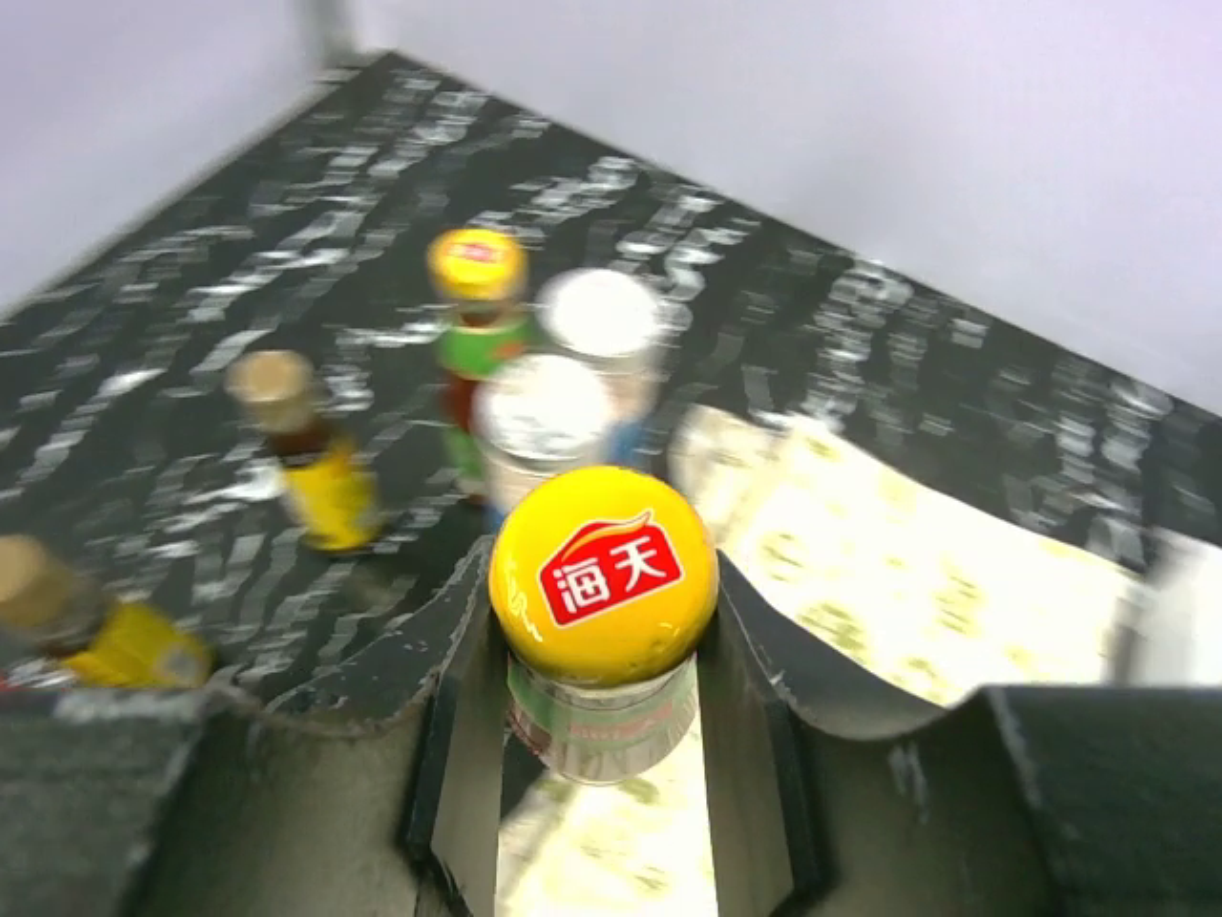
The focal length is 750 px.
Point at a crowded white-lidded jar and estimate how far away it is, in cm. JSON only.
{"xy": [545, 419], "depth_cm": 32.4}
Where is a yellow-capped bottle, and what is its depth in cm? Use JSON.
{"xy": [604, 558], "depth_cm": 10.4}
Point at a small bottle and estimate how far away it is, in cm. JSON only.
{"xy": [329, 486], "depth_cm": 37.7}
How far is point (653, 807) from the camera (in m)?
0.35
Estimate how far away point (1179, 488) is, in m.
0.52
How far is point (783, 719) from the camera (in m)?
0.07
